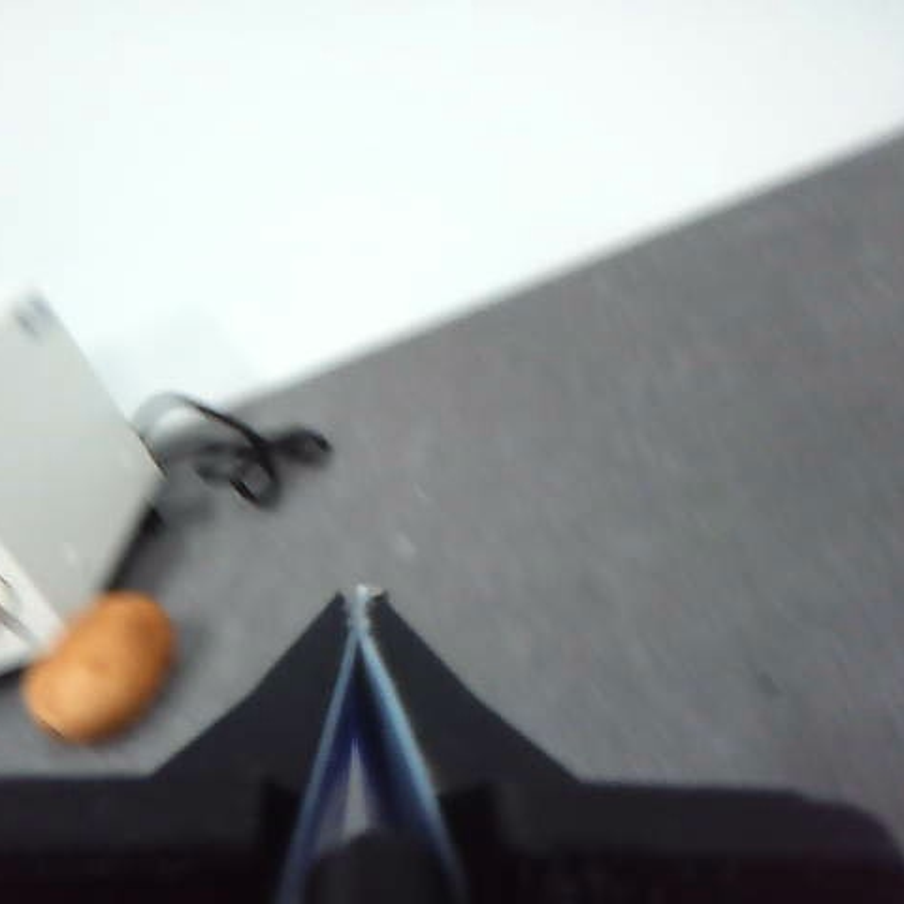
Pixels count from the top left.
**Before the grasp: does the potato @ column 100, row 677 fit within a 0.078 m grip aperture?**
Yes

**What's the camera's distance to the potato @ column 100, row 677?**
0.45 m

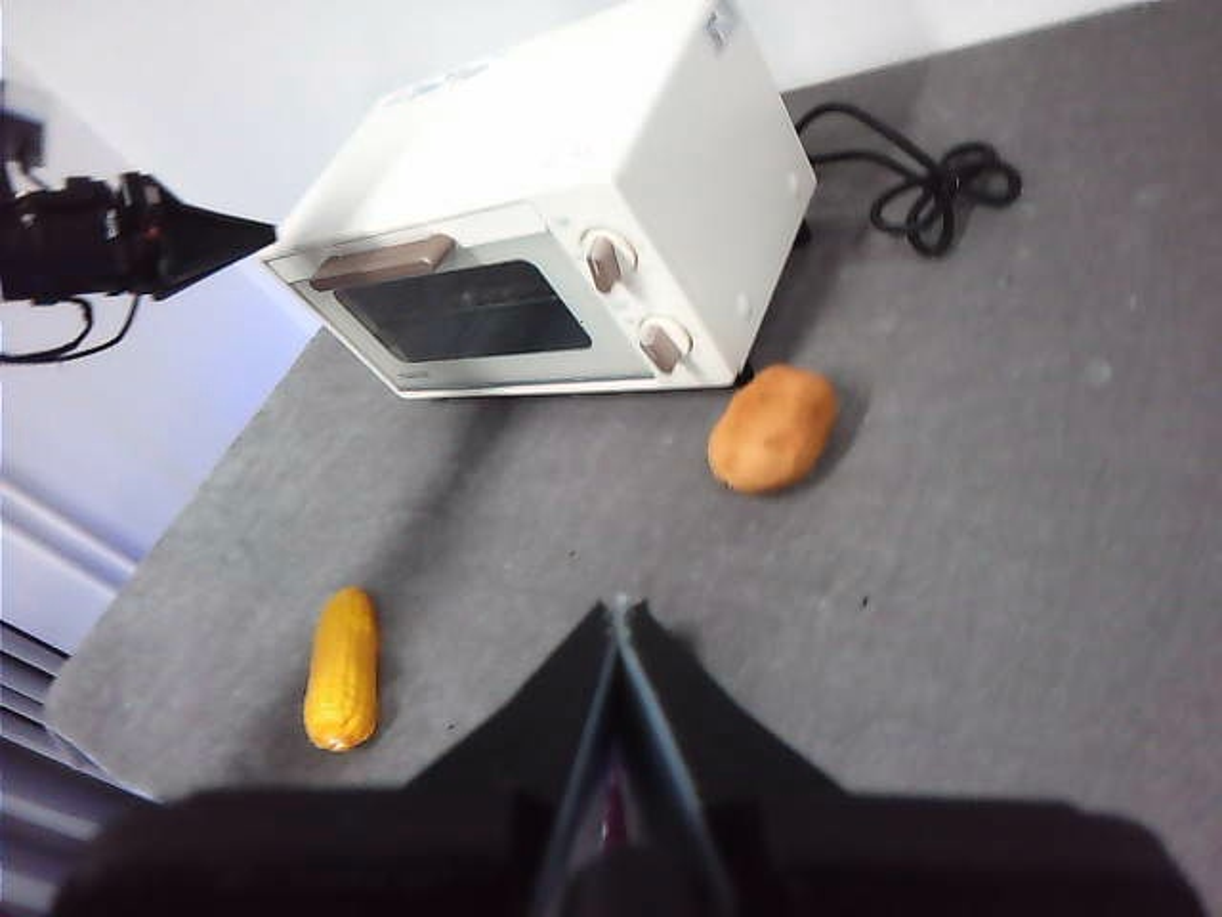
**Before the grasp: does the yellow corn cob @ column 340, row 692 fit within a 0.08 m grip aperture?**
Yes

**What's the camera's distance to the potato @ column 774, row 428?**
0.51 m

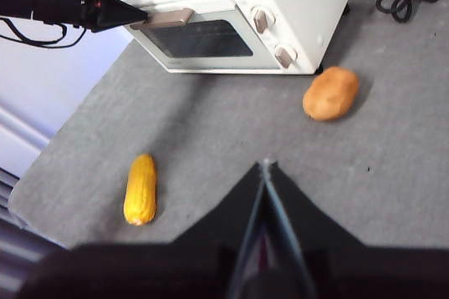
**What's the camera's distance to the yellow corn cob @ column 140, row 200?**
0.58 m

